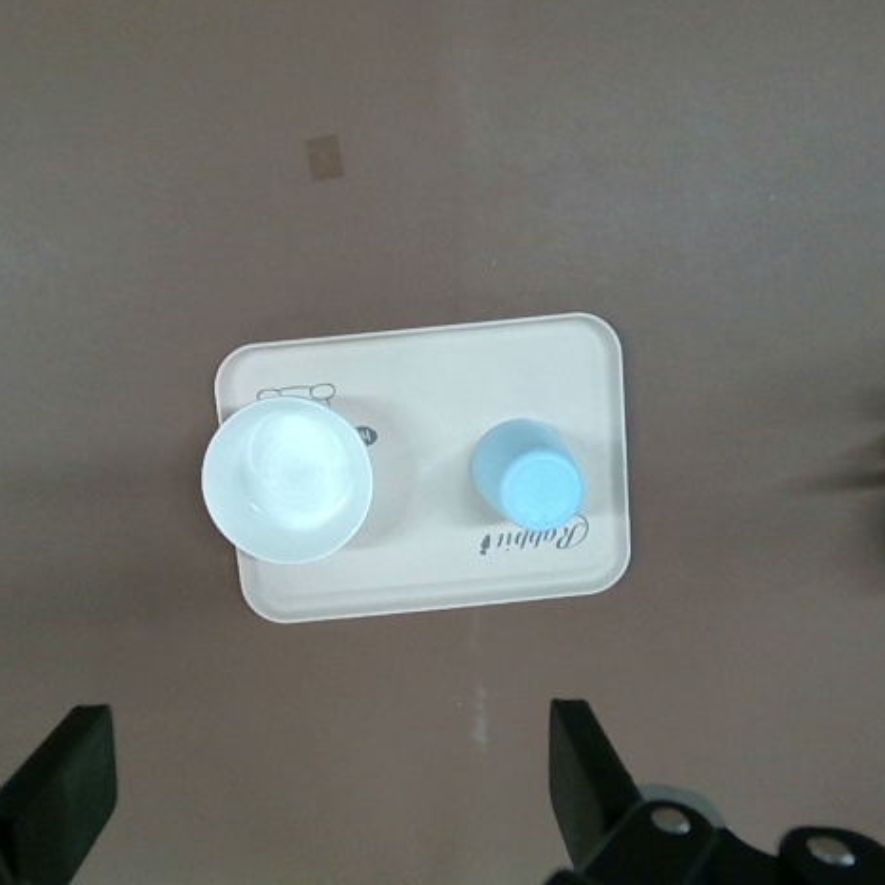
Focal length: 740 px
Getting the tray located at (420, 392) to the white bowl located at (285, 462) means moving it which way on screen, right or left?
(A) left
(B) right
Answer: (A)
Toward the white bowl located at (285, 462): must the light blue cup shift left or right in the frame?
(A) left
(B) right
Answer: (A)
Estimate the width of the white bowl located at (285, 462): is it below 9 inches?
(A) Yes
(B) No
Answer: (A)
